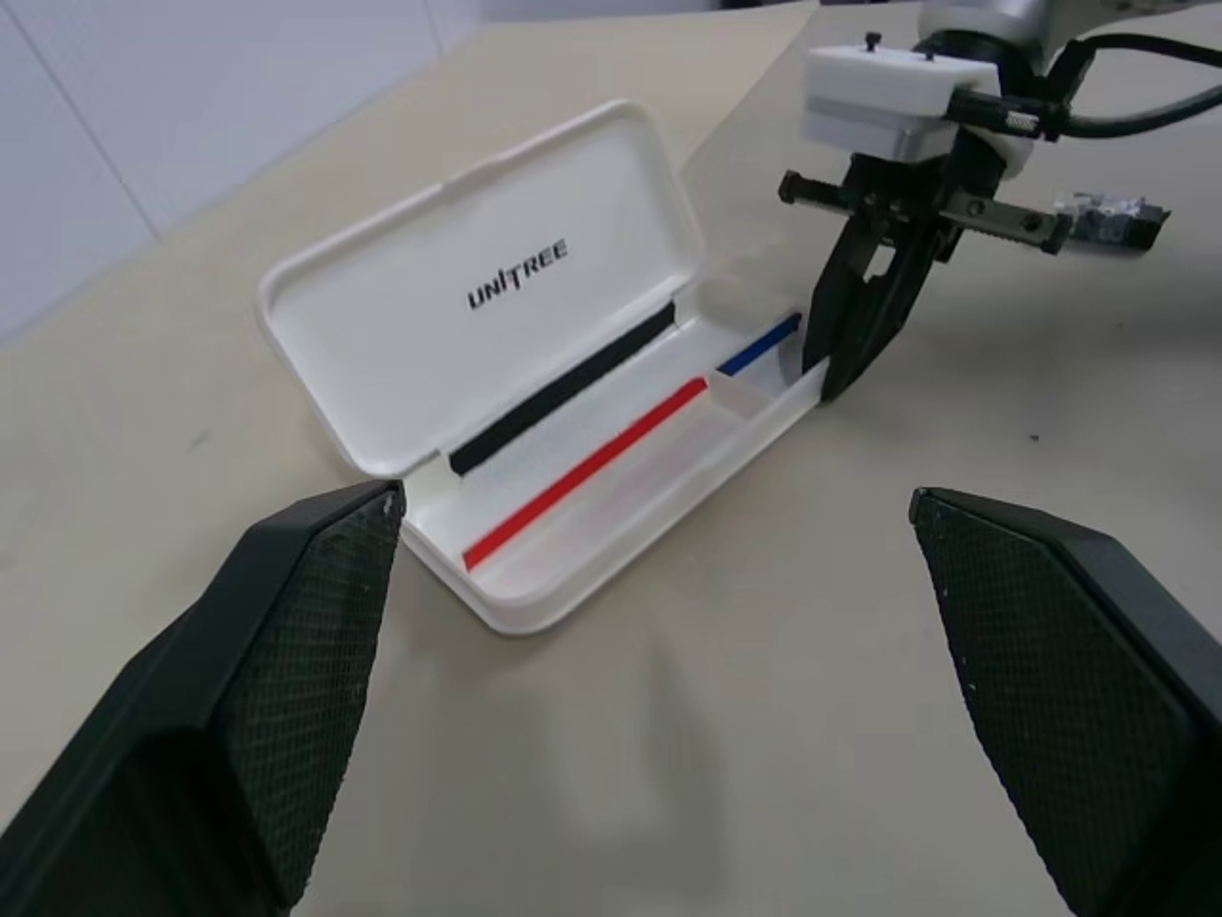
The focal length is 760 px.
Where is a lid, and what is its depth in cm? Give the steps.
Location: (417, 323)
Opposite edges: (437, 186), (541, 385)
Span in pixels = √((541 - 437)² + (385 - 186)²) = 225 px
Physical span ≈ 9.1 cm
Depth = focal length · physical span / span in pixels = 760 · 9.1 / 225 = 30.7 cm
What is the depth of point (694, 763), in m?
0.216
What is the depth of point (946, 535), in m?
0.095
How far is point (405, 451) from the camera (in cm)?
29.1
